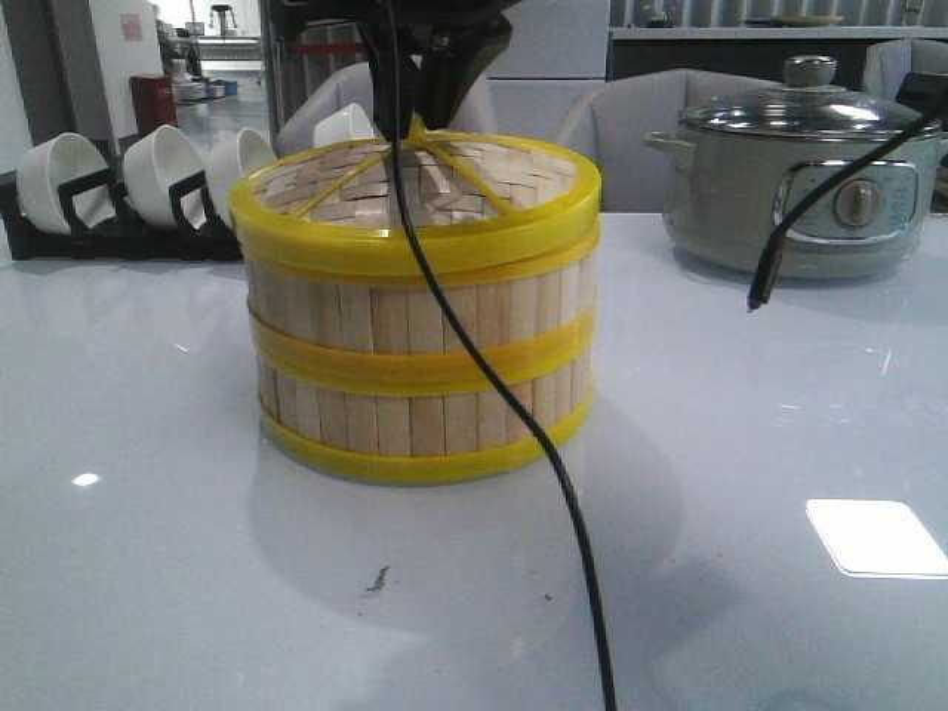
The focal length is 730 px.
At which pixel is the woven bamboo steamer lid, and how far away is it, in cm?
(486, 206), 37.3 cm
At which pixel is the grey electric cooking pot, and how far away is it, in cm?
(741, 163), 65.9 cm
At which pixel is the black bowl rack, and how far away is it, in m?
(102, 224), 0.846 m
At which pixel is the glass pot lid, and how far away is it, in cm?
(810, 101), 69.8 cm
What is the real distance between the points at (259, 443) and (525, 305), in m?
0.189
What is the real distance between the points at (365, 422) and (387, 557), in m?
0.074
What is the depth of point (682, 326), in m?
0.612
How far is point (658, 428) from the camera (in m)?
0.459
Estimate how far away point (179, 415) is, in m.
0.478
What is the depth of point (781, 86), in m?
0.714
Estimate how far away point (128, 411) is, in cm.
48.6
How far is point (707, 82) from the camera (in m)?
1.112
